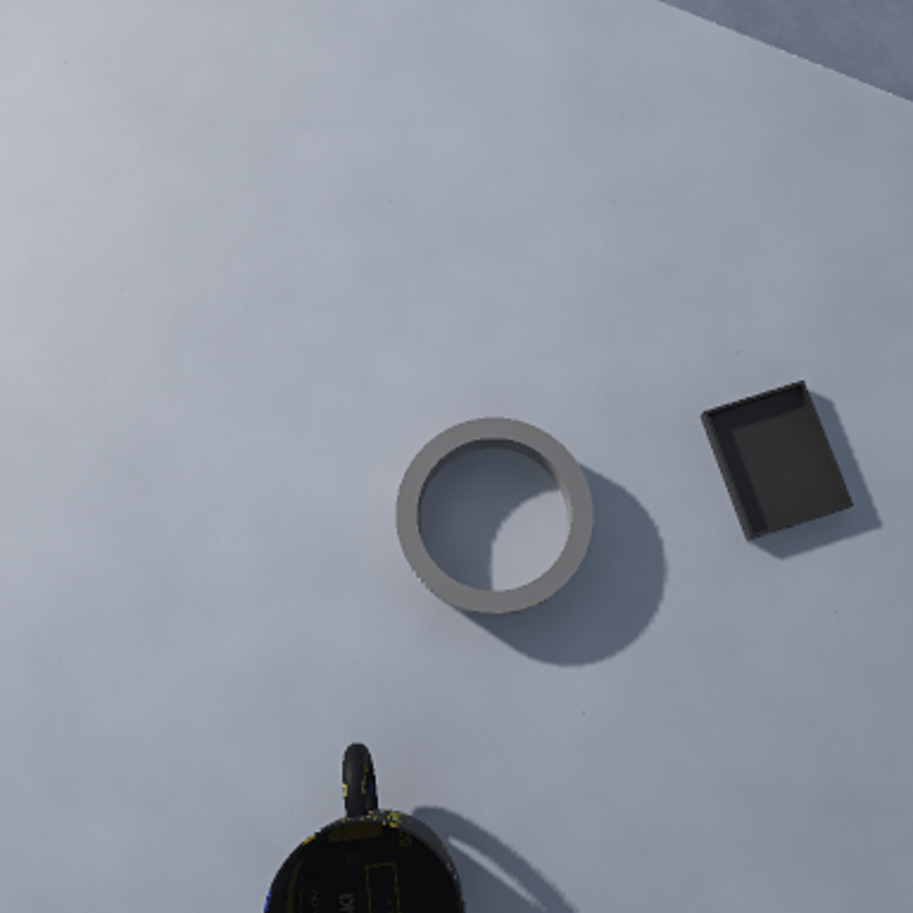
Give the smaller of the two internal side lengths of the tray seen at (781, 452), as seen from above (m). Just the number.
0.051
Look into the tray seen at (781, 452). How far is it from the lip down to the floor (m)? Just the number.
0.008
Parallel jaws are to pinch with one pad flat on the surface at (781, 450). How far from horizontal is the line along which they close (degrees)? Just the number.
90
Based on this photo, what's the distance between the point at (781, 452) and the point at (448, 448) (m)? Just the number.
0.172
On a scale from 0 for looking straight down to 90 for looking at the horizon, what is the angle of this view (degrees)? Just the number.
12
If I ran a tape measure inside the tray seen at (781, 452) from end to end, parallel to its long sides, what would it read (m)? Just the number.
0.065
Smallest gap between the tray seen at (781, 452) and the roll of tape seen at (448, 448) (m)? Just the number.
0.071
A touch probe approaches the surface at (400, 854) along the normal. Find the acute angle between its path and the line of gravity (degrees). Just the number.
0
